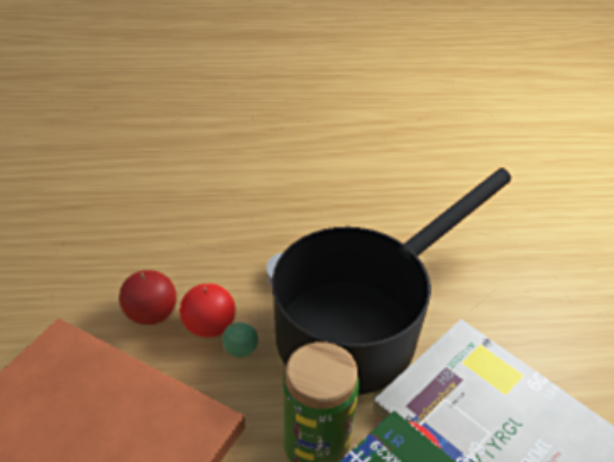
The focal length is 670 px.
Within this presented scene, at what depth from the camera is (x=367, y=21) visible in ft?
4.330

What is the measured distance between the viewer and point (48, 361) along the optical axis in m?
0.717

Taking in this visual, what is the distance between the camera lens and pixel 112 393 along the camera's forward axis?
0.690m

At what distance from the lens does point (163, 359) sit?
29.55 inches

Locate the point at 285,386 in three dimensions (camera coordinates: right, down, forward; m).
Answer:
(-0.019, 0.138, 0.589)

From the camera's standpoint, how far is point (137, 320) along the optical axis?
2.484ft

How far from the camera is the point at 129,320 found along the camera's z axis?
789 mm

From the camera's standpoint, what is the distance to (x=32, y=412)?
67.3 centimetres

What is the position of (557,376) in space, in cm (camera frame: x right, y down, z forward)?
(28.6, 16.6, 74.2)

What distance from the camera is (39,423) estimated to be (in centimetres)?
66.4

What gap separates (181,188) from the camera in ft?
3.143
